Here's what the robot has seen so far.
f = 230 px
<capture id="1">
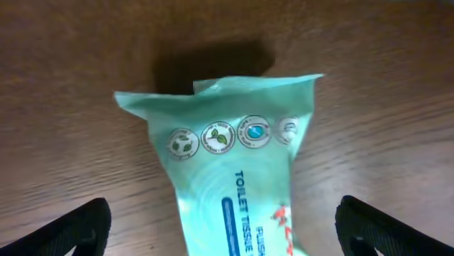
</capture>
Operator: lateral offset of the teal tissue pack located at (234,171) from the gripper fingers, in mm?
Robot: 4 mm right
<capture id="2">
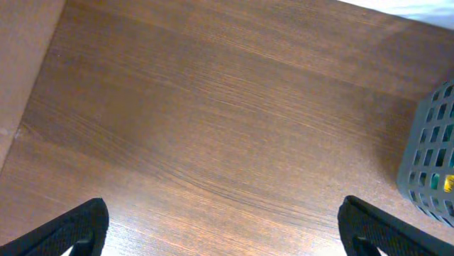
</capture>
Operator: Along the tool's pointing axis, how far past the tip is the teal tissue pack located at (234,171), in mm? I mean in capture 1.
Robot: ~10 mm
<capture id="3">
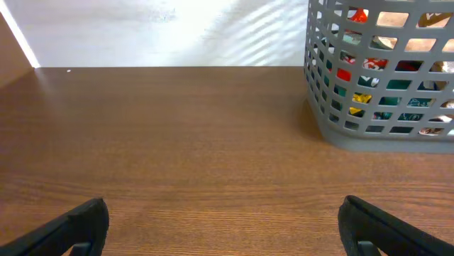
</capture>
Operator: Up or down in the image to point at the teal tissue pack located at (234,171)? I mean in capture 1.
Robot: up
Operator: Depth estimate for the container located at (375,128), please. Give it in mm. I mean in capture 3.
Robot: ~310 mm
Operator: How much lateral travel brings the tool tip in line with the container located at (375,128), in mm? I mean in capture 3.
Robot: 201 mm right
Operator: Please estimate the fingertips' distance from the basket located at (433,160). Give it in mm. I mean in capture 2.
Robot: ~358 mm
